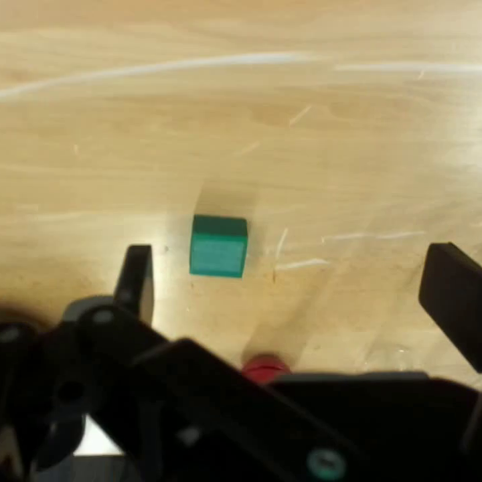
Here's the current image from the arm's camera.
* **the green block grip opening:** 3.9cm
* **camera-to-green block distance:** 34.0cm
